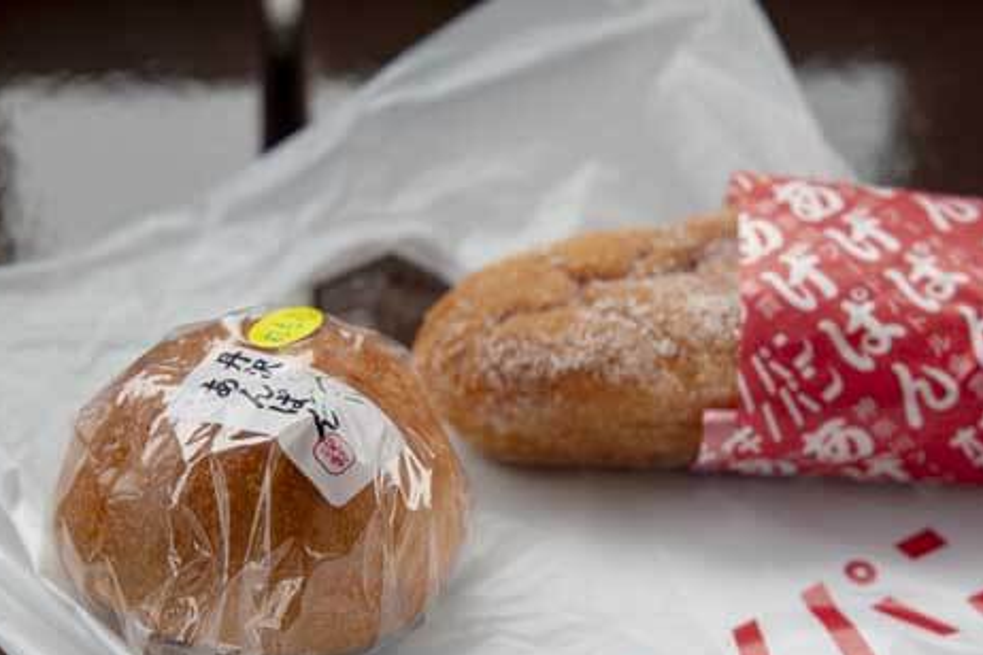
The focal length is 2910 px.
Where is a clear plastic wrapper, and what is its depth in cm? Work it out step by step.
Location: (260, 498)
Edges: (60, 562), (447, 443)
Span in pixels = √((447 - 60)² + (562 - 443)²) = 405 px
Physical span ≈ 8.4 cm
Distance = focal length · physical span / span in pixels = 2910 · 8.4 / 405 = 60.4 cm
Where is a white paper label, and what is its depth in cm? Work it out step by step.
Location: (298, 422)
Edges: (190, 375), (428, 479)
Span in pixels = √((428 - 190)² + (479 - 375)²) = 260 px
Physical span ≈ 5.4 cm
Distance = focal length · physical span / span in pixels = 2910 · 5.4 / 260 = 60.4 cm
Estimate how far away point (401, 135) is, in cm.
74.5
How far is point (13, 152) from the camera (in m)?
0.741
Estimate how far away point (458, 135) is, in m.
0.748
